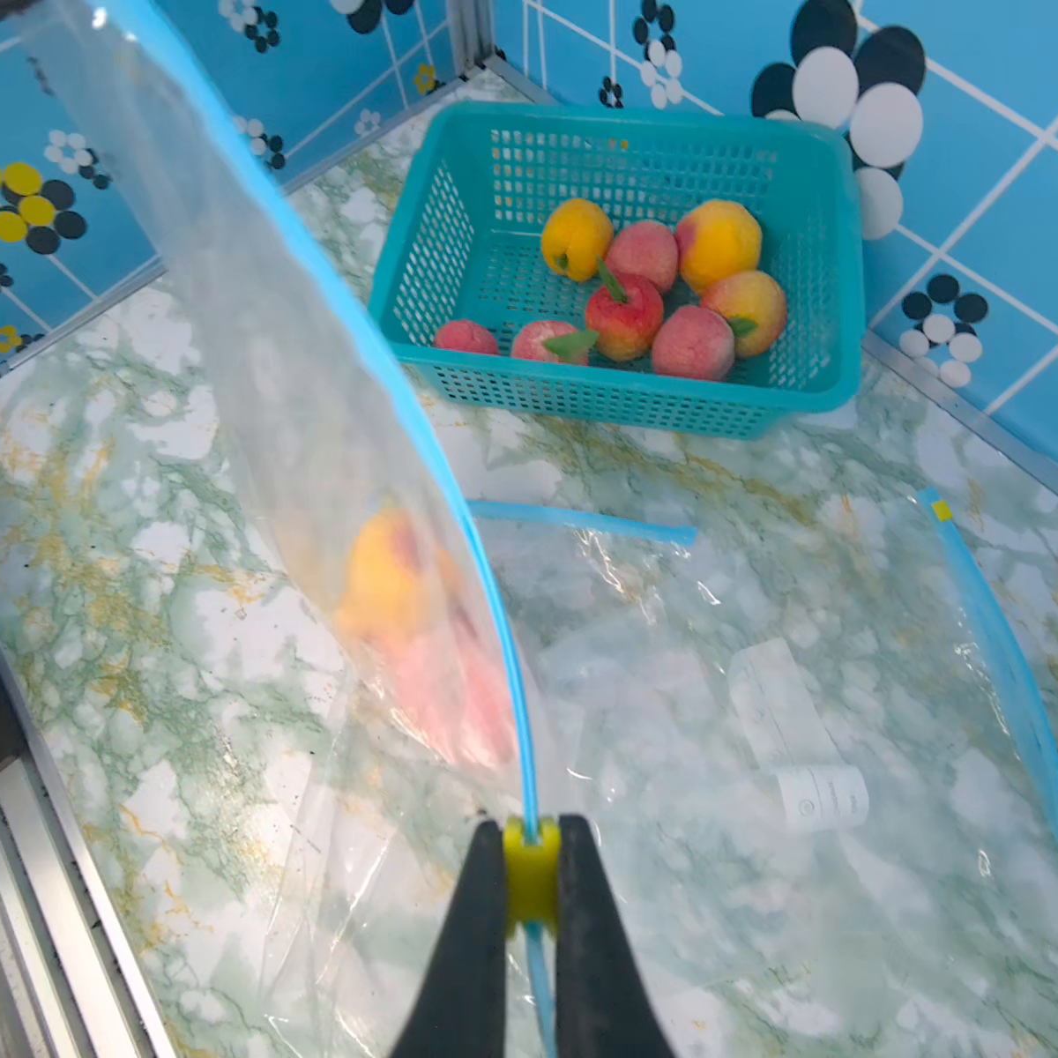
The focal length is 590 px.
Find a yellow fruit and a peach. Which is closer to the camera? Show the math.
Yellow fruit: pixel (581, 229), depth ≈ 52.3 cm
Peach: pixel (693, 343), depth ≈ 45.3 cm
Comparison: 45.3 < 52.3
Closer to the camera: peach
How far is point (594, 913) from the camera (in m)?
0.074
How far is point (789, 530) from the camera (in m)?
0.465
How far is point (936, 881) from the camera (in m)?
0.373
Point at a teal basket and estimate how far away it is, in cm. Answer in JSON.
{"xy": [504, 160], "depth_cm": 55.0}
